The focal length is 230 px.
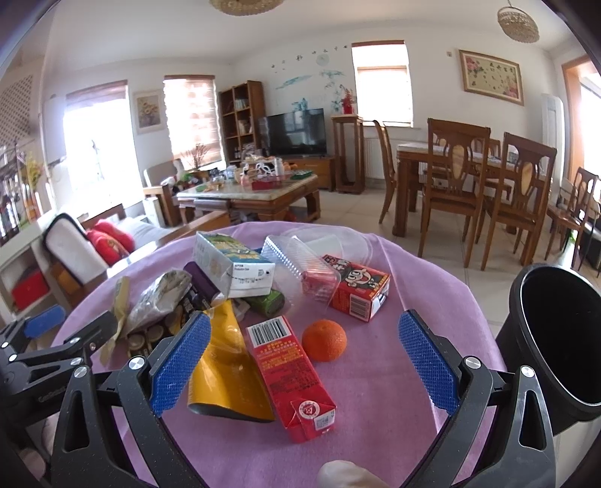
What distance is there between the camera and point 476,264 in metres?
1.387

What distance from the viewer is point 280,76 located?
305.7 centimetres

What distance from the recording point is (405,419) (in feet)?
0.394

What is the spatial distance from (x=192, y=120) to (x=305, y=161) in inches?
81.49

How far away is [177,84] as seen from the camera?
262.4 cm

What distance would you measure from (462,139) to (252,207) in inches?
61.02

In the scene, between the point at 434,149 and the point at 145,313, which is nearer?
the point at 145,313

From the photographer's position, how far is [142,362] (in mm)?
61

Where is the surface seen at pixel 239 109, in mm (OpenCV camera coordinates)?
(-1080, -2449, 3346)

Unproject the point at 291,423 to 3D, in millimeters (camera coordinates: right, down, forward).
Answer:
(-5, 82, 88)

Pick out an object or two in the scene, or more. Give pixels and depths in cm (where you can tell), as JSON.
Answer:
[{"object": "long red carton", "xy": [289, 375], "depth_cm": 10.9}, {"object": "orange", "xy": [323, 340], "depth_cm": 15.6}, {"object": "white box", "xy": [233, 267], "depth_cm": 17.1}, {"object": "yellow pouch", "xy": [225, 372], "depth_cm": 12.5}, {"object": "red snack box", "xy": [356, 289], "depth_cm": 19.7}, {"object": "clear plastic tray", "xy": [300, 263]}]

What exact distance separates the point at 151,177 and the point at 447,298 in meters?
3.519

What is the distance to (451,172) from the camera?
1205 millimetres

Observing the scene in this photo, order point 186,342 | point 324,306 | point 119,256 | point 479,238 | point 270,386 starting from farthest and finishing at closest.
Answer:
1. point 479,238
2. point 119,256
3. point 324,306
4. point 270,386
5. point 186,342

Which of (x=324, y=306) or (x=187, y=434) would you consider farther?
(x=324, y=306)

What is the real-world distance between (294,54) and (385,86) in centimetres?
159.0

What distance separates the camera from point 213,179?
6.964 ft

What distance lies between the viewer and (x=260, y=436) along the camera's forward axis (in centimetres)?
11.6
